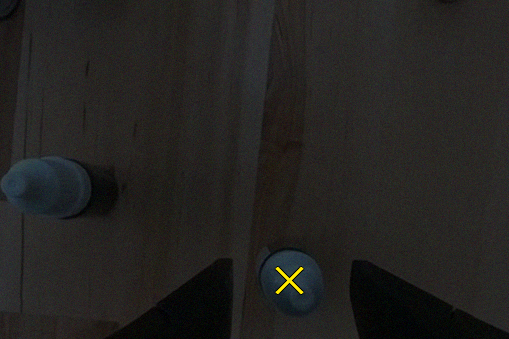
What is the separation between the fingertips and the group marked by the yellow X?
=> 1.2 cm
